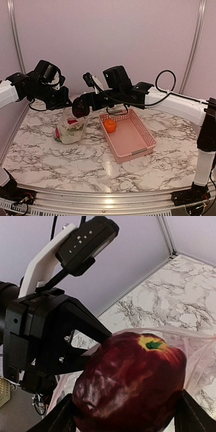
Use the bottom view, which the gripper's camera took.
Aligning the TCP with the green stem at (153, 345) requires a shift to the right.
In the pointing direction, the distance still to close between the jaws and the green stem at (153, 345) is 0.9 cm.
